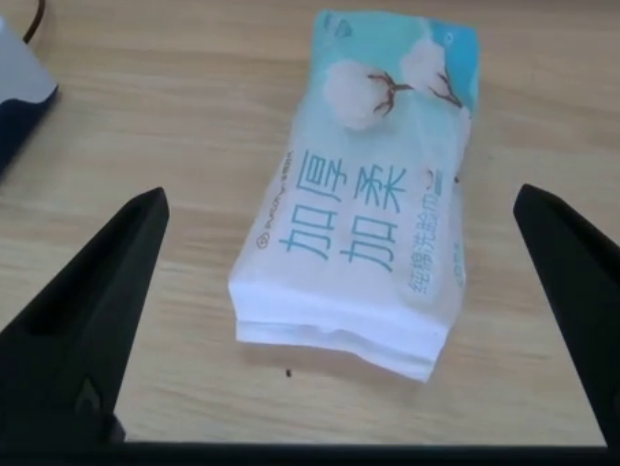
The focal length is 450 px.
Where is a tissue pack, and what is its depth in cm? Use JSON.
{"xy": [348, 278], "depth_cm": 20.4}
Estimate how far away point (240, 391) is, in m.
0.24
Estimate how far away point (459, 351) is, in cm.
24.1
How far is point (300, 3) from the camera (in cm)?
37.7
